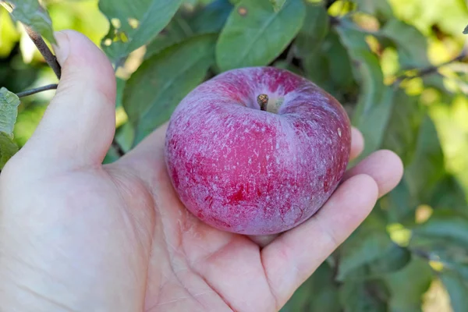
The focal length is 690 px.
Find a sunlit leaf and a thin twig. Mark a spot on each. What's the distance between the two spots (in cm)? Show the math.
Sunlit leaf: pixel (166, 82), depth ≈ 35.3 cm
Thin twig: pixel (430, 69), depth ≈ 38.4 cm
Gap in the image plane ≈ 14.4 cm
Depth gap = 38.4 − 35.3 = 3.1 cm
Total distance = √(gap in the image plane² + depth gap²) = √(14.4² + 3.1²) = 14.7 cm
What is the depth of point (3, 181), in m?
0.28
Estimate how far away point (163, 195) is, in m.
0.34
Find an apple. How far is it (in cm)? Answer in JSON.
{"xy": [257, 150], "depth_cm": 29.0}
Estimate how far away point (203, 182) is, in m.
0.30
